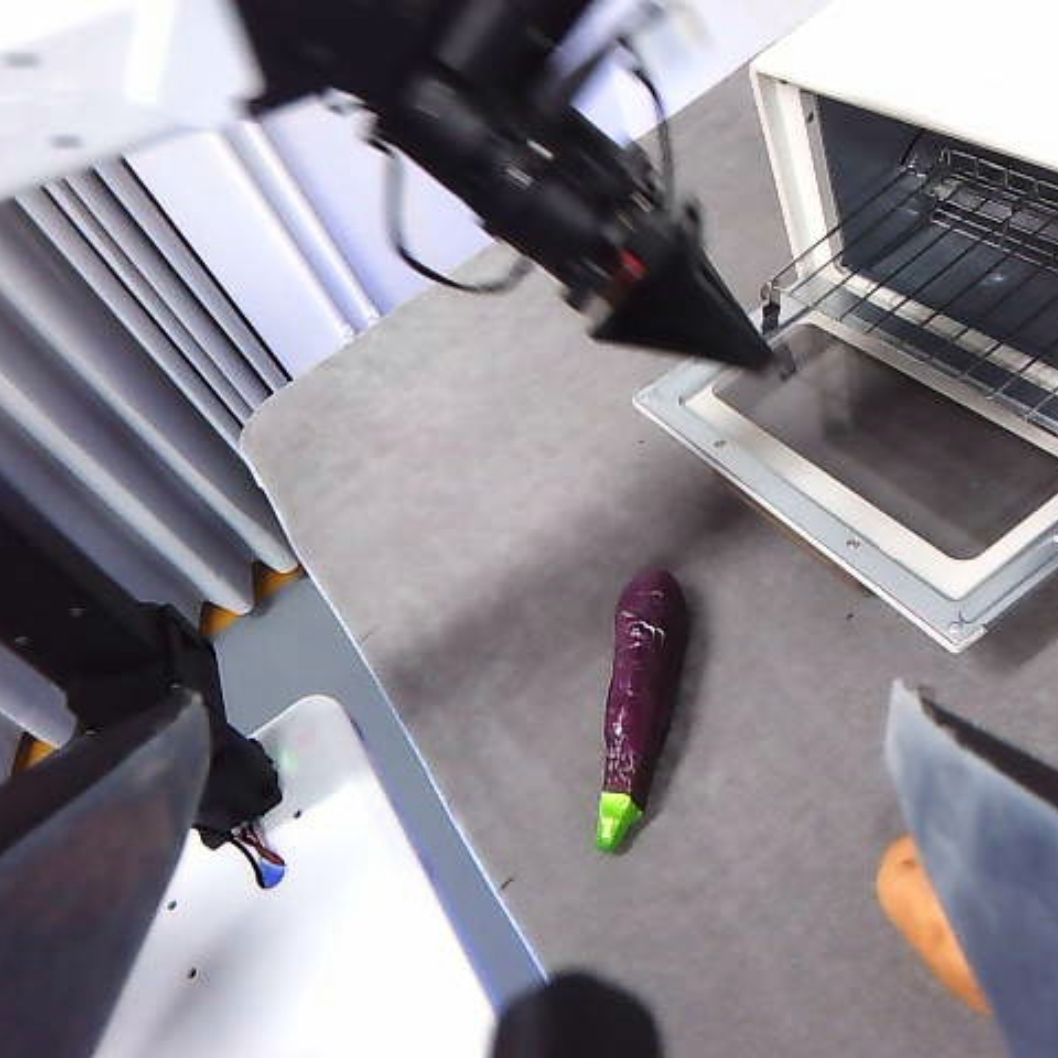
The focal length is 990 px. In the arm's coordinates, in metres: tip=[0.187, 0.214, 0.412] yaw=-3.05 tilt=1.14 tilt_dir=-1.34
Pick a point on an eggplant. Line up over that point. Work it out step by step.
Eggplant: at (638, 702)
Spot straight below the gripper: below the image
Error right in the image ≈ -0.060 m
Error up in the image ≈ 0.245 m
Image right, in the arm's axes = (cos(yaw), sin(yaw)) = (cos(-3.05), sin(-3.05)) = (-0.996, -0.091)
Image up, in the arm's axes = (-sin(yaw), cos(yaw)) = (0.091, -0.996)
Move = error right × image right + error up × image up = -0.060 × (-0.996, -0.091) + 0.245 × (0.091, -0.996) = (0.082, -0.239) m
Target = tip + move = (0.187, 0.214) + (0.082, -0.239) = (0.269, -0.025) m
Distance to move = √(0.082² + (-0.239)²) = 0.253 m
Lined up before moving (within 0.02 m)? 0.253 ≥ 0.02, so no
